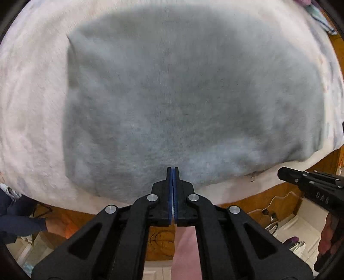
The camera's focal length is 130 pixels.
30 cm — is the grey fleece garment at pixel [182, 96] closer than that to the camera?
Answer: yes
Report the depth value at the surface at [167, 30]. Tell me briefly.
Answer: It's 10.8 cm away.
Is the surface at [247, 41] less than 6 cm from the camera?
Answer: no
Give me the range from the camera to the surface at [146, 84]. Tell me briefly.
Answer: I'd say 11.8 cm.
